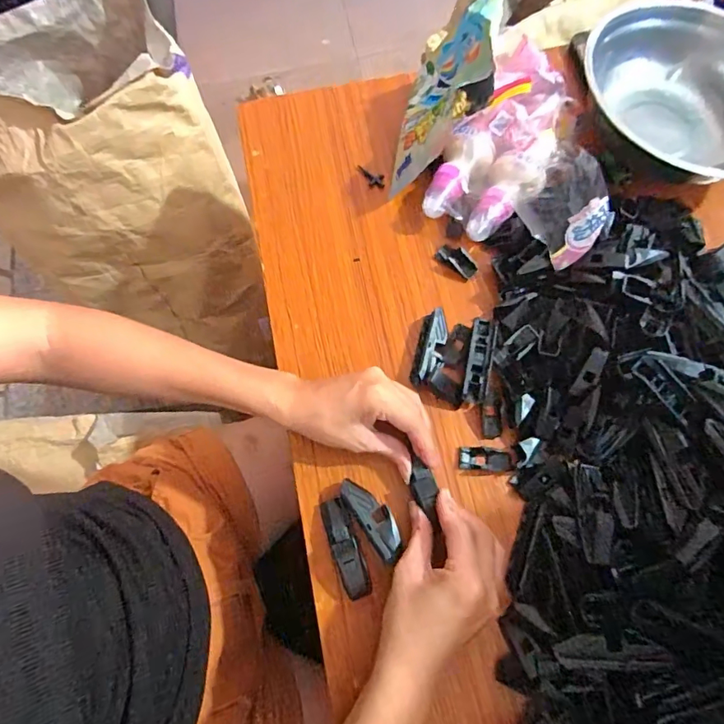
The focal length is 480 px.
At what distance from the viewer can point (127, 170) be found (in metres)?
0.61

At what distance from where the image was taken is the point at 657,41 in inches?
18.32

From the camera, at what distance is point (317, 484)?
1.289ft

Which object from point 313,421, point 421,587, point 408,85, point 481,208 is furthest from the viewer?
point 408,85

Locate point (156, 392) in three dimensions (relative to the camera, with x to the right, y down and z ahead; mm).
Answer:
(-156, 23, 363)

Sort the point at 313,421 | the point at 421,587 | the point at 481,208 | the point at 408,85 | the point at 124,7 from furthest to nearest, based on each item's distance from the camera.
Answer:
1. the point at 124,7
2. the point at 408,85
3. the point at 481,208
4. the point at 313,421
5. the point at 421,587

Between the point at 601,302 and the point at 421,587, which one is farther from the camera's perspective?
the point at 601,302

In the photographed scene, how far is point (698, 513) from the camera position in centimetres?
32.5

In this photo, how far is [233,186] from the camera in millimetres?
720

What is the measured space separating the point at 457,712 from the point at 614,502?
18.5 cm

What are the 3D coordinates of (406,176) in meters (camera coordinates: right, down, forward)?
(0.043, -0.177, 0.456)

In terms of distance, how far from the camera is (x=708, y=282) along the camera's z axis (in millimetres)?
414

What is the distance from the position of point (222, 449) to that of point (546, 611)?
15.83 inches

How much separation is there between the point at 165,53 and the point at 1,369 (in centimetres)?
47.8

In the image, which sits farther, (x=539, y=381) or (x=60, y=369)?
(x=539, y=381)

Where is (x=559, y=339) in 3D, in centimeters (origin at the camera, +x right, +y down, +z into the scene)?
(16.2, -1.9, 39.2)

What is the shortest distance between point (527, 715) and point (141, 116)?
711 mm

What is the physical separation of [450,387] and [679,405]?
0.17 m

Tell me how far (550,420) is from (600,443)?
0.04 metres

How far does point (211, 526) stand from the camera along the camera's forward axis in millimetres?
488

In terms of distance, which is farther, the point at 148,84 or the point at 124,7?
the point at 124,7

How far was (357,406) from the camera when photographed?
0.36 metres

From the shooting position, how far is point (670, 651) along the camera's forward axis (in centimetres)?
30.6
